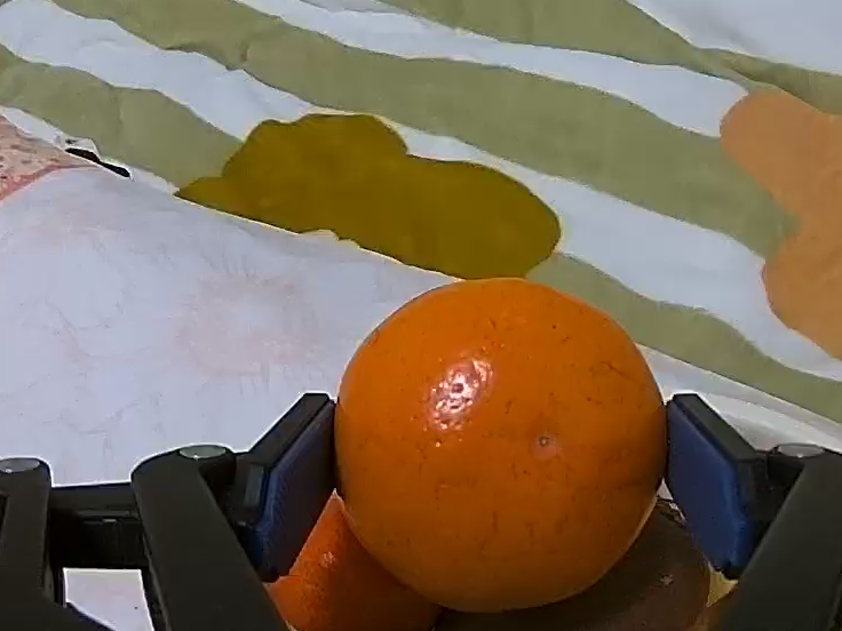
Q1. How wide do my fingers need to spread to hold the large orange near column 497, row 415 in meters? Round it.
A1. 0.05

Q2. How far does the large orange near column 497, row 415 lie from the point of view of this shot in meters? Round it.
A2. 0.12

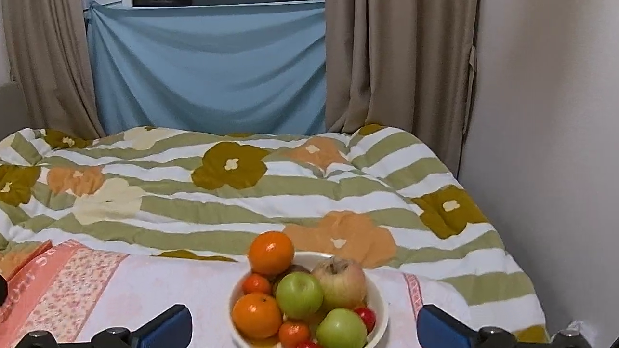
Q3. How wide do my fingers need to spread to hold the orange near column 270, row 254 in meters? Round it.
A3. 0.06

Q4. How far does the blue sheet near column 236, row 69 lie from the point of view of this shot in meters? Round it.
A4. 1.53

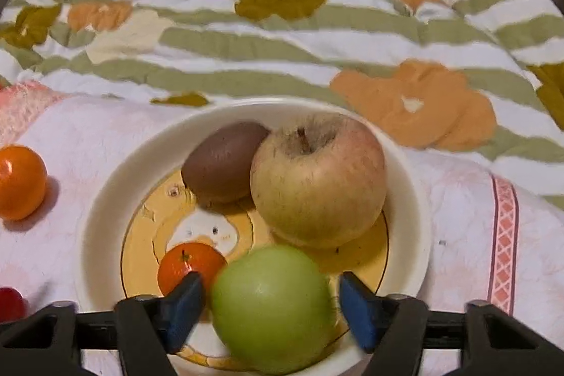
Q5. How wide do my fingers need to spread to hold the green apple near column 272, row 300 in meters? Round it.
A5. 0.05

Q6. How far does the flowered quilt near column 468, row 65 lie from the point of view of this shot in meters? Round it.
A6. 0.59

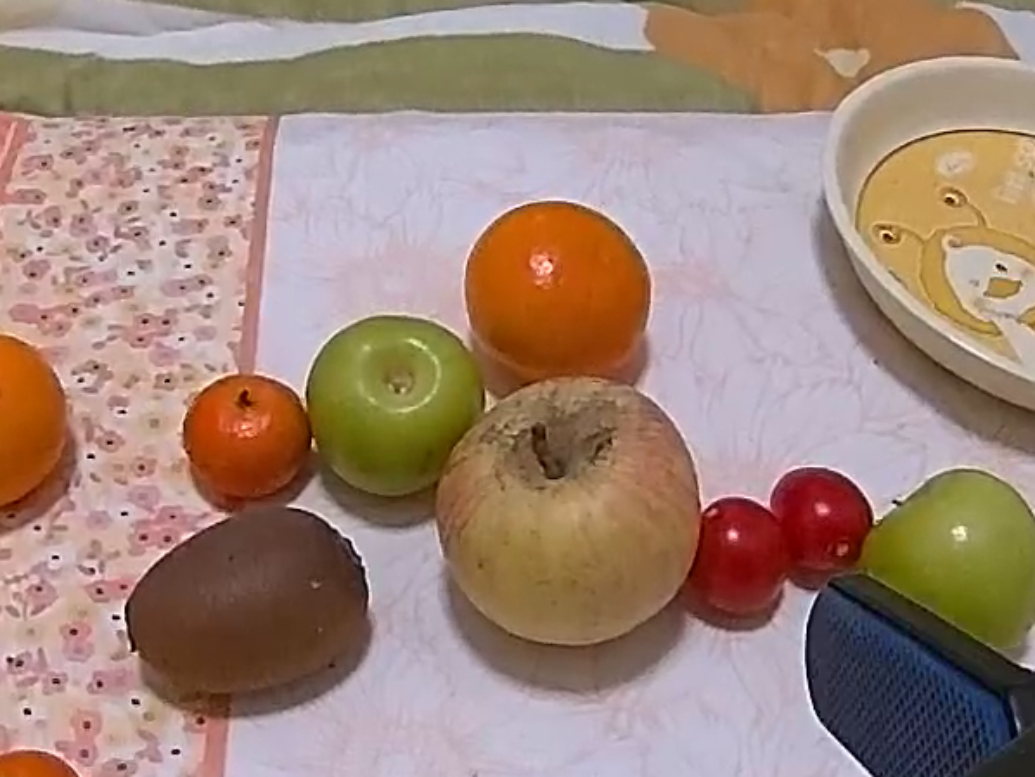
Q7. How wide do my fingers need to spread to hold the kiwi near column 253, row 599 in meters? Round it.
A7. 0.05

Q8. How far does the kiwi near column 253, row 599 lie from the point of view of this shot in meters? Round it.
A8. 0.34

